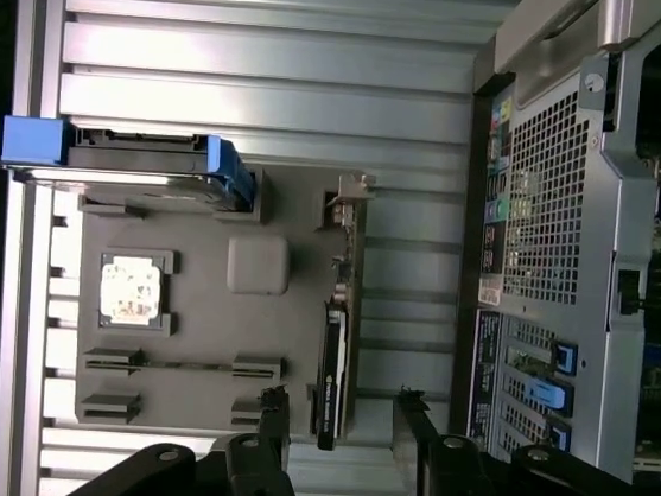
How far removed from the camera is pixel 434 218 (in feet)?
1.224

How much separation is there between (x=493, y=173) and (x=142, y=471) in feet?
1.045

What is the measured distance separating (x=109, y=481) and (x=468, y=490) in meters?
0.067

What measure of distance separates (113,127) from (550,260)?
32.5 centimetres

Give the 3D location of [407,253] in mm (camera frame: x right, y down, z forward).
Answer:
(61, 4, 372)

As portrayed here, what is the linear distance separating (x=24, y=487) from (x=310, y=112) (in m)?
0.373

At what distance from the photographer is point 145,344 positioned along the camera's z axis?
353mm

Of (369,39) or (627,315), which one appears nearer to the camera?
(627,315)

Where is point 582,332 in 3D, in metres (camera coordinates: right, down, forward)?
(0.120, 0.041, 0.224)

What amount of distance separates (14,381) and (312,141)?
300mm

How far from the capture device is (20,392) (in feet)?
1.157

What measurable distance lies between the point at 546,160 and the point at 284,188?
183 mm

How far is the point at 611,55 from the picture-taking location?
22.4 cm

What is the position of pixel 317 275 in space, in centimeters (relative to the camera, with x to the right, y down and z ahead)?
(-1.0, 2.2, 36.4)

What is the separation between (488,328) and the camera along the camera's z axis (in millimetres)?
356

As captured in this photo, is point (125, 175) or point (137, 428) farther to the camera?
point (137, 428)

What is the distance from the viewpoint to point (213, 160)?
203 millimetres

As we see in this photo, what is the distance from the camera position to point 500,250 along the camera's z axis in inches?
12.85

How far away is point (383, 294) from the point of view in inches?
14.61

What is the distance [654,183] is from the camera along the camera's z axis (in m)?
0.207
